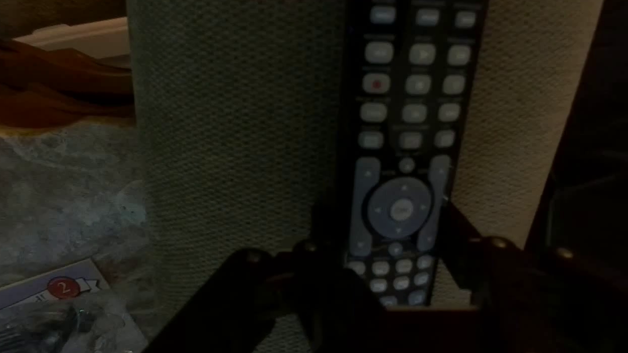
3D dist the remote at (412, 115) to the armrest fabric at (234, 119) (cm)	7.6
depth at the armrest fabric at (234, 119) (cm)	16.1
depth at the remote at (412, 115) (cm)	13.4
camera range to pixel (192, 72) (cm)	16.0
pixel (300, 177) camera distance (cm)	16.6
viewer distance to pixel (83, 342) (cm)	33.8
